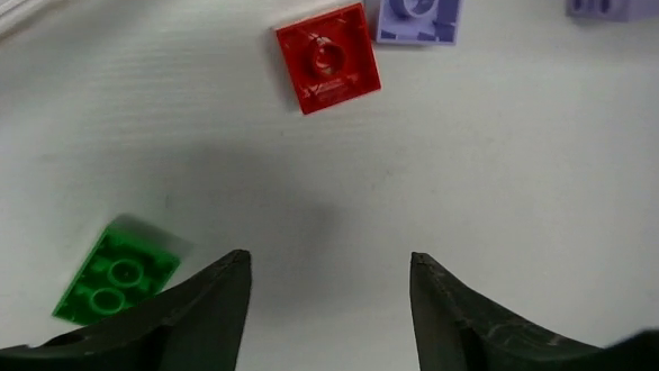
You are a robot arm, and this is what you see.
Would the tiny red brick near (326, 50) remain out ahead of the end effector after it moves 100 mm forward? no
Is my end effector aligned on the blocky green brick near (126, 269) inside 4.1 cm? no
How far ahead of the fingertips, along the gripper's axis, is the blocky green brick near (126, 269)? The blocky green brick near (126, 269): 0.014 m.
